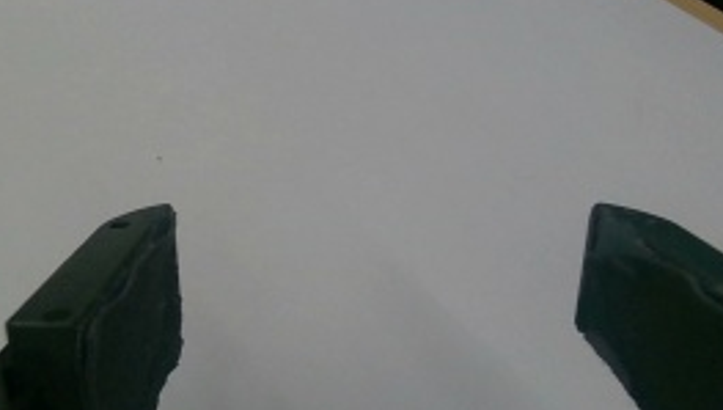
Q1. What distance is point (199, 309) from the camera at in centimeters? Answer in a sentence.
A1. Its depth is about 16.5 cm.

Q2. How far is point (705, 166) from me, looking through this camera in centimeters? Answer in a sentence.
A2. It's about 27.7 cm away.

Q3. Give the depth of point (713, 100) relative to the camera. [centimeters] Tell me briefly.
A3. Close to 32.2 cm.

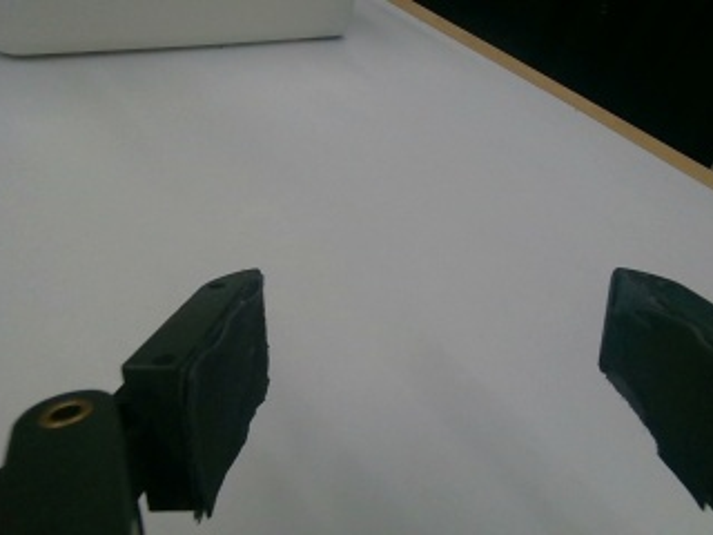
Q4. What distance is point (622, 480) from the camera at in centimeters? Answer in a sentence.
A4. Its depth is about 17.3 cm.

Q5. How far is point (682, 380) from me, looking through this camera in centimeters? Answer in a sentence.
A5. It's about 7.2 cm away.

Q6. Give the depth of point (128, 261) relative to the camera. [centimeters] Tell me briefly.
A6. Close to 20.6 cm.

